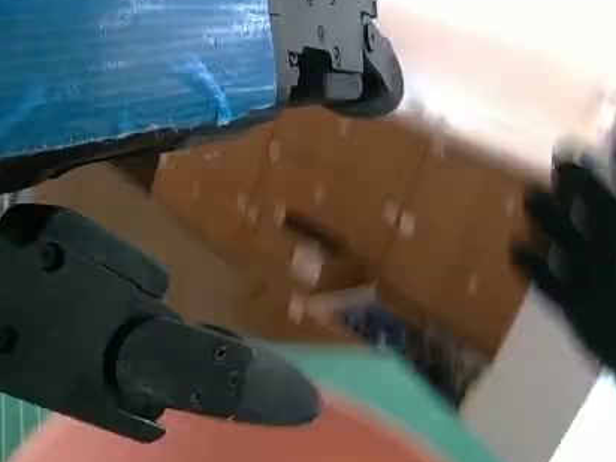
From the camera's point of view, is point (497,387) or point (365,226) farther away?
Point (365,226).
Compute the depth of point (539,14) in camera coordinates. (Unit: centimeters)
175 centimetres.
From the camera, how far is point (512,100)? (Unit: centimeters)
182 centimetres.
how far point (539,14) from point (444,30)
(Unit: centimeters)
30 centimetres.
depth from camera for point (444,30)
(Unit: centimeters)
193 centimetres.
